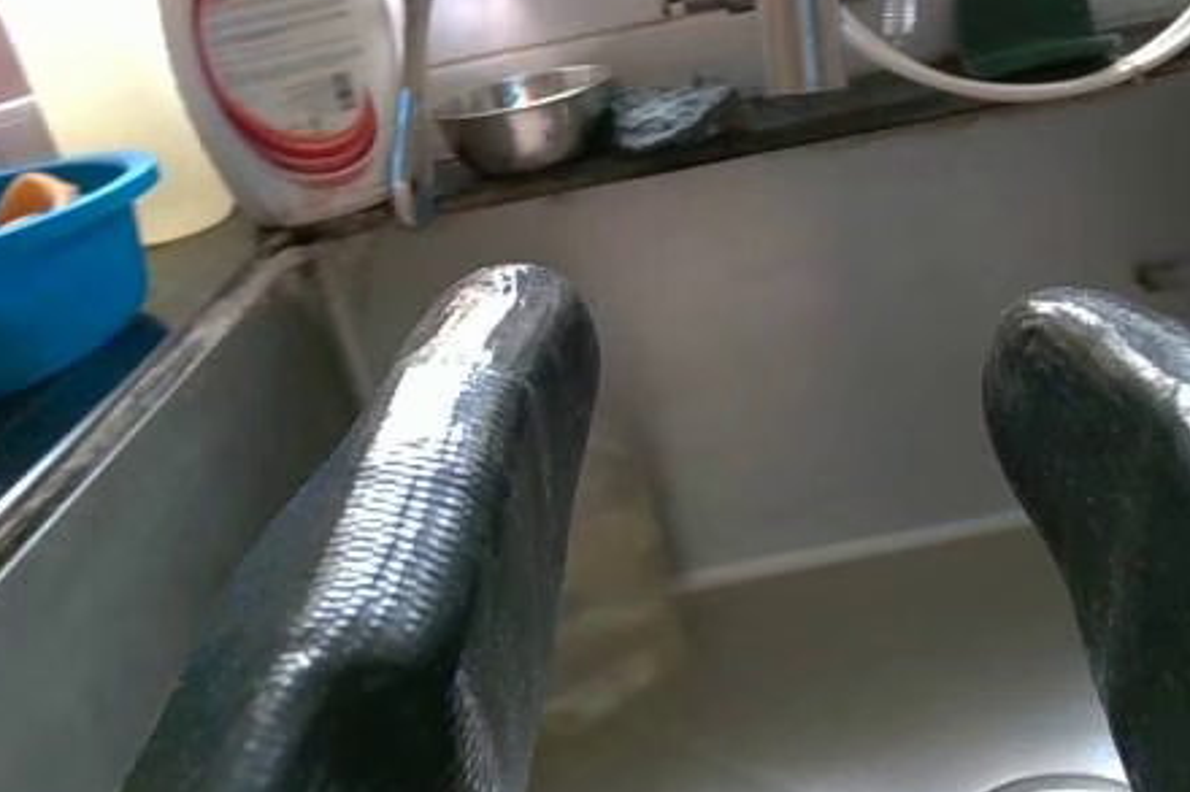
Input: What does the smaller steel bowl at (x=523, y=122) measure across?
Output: 7.6 centimeters
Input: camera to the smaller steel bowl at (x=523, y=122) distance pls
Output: 48.0 centimeters
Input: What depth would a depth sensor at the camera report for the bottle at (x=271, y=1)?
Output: 45.7 centimeters
